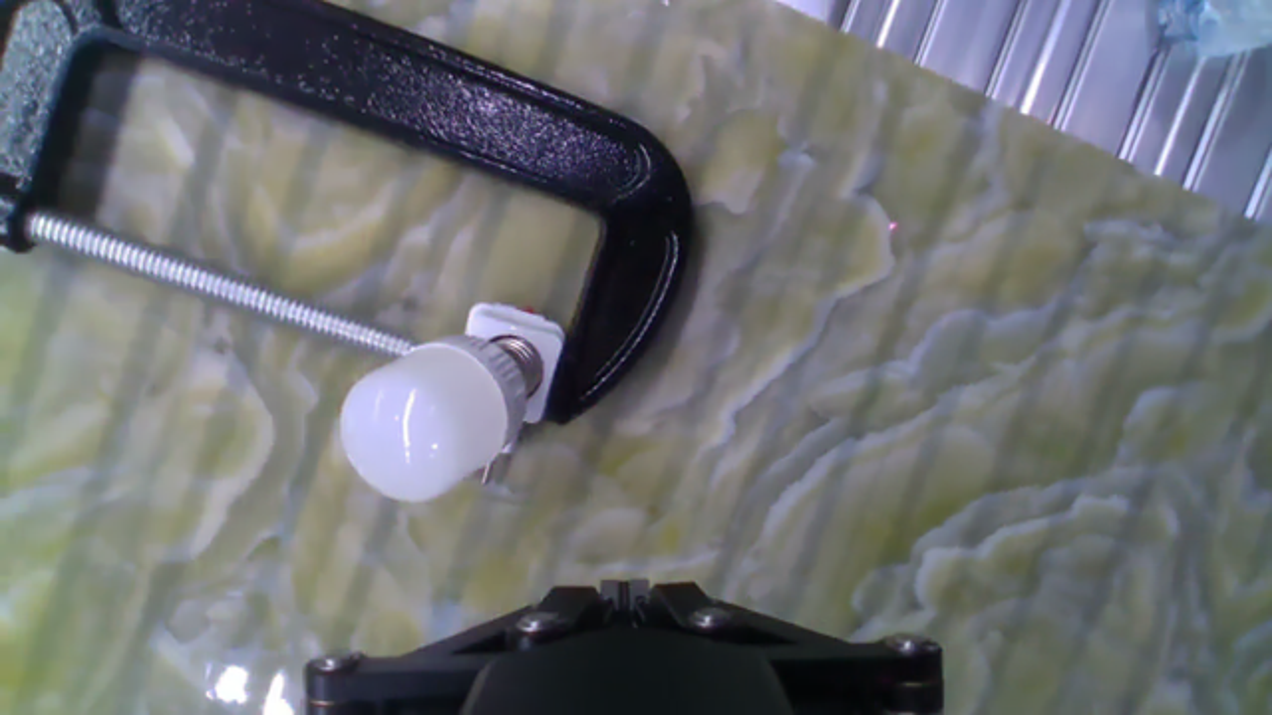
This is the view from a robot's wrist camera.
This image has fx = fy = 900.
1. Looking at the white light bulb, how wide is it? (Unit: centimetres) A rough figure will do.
4 centimeters
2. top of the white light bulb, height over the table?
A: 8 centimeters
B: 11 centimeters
B
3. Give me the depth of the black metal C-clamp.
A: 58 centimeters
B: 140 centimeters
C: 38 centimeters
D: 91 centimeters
C
